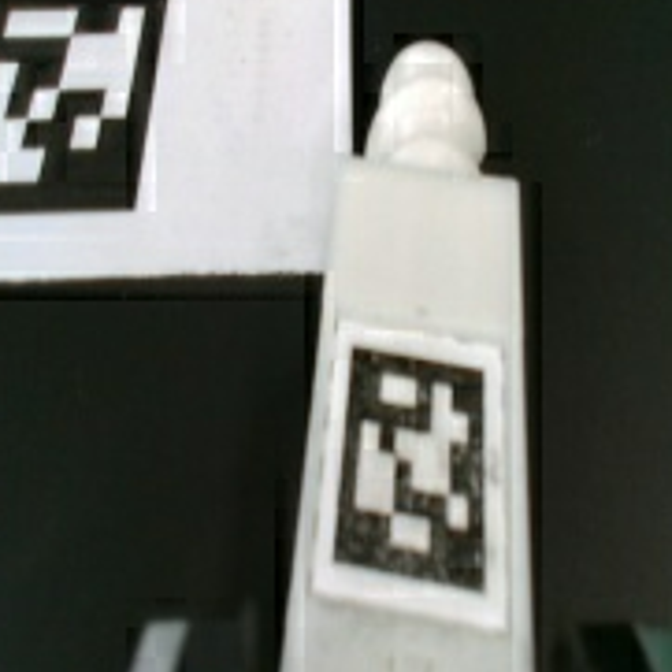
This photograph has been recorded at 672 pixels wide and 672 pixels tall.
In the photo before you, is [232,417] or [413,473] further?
[232,417]

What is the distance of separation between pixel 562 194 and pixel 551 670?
2.56 inches

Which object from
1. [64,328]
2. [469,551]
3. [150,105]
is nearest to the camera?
[469,551]

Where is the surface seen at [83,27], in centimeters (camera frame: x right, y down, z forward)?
(-6.7, -4.6, 16.1)

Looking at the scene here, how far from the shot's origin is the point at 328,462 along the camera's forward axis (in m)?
0.080

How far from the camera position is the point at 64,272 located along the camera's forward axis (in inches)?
5.21

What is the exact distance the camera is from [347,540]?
0.075 m

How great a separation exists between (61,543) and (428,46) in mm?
87

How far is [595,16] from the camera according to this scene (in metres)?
0.157

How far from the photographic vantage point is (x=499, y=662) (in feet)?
0.226

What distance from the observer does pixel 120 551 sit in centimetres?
10.9

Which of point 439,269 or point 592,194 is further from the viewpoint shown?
point 592,194

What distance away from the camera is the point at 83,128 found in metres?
0.148

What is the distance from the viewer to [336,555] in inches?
2.95

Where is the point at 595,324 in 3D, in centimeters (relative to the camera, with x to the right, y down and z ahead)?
(5.5, -0.1, 12.2)

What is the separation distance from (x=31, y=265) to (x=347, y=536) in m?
0.092

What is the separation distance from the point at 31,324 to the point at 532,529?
4.12 inches

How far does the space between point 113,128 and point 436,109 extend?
83 millimetres

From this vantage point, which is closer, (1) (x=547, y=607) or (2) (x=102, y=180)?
(1) (x=547, y=607)

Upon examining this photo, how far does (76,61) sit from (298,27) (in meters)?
0.057

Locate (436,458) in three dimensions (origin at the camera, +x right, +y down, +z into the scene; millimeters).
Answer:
(14, 9, 79)

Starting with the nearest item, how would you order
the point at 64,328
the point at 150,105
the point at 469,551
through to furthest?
the point at 469,551
the point at 64,328
the point at 150,105

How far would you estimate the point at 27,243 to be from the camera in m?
0.136
